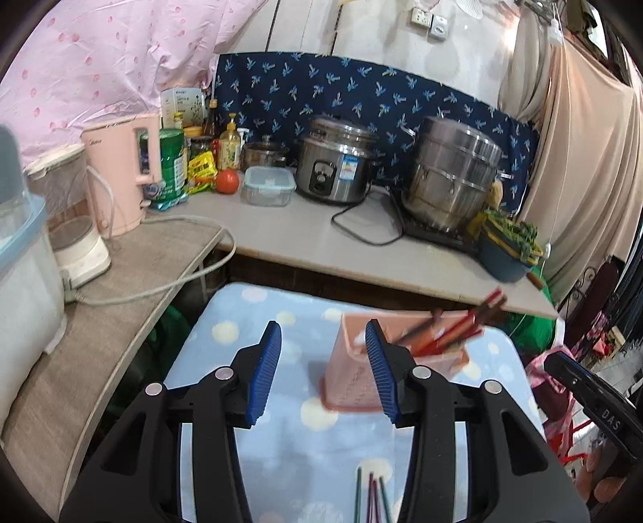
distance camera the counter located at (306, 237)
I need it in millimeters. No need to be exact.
579 mm

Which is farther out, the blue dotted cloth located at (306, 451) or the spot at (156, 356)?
the spot at (156, 356)

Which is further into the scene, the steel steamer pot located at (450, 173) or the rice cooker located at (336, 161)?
the rice cooker

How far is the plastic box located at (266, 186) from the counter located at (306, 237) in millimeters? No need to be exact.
191 mm

